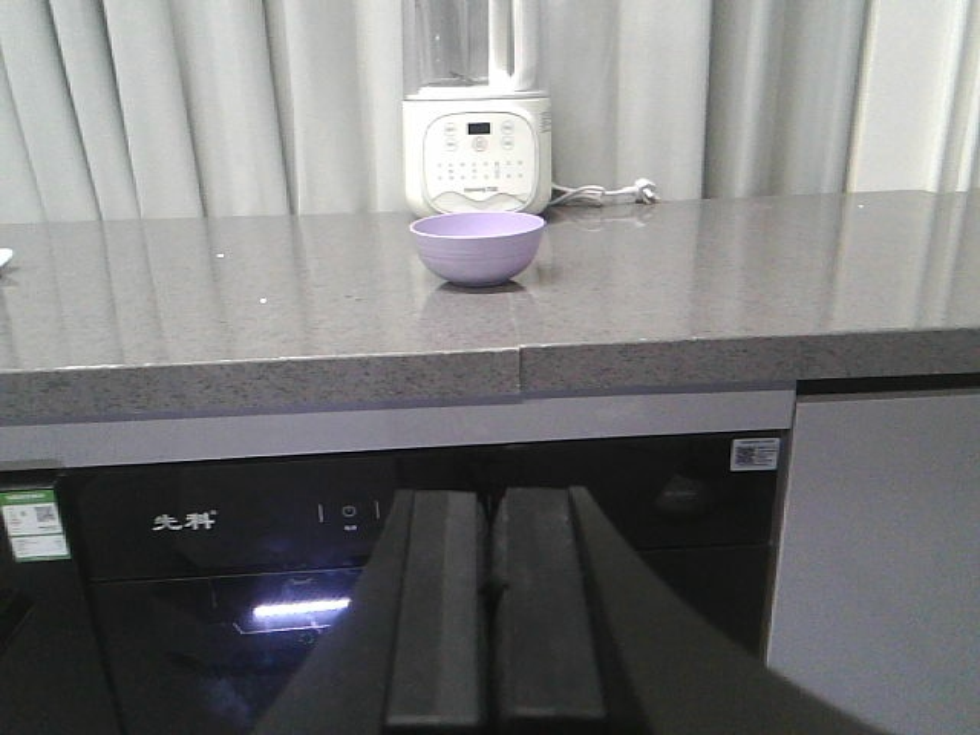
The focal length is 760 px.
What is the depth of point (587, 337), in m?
0.595
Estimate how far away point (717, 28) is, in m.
1.142
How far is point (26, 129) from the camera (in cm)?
112.0
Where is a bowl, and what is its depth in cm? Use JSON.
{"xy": [470, 248], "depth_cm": 69.9}
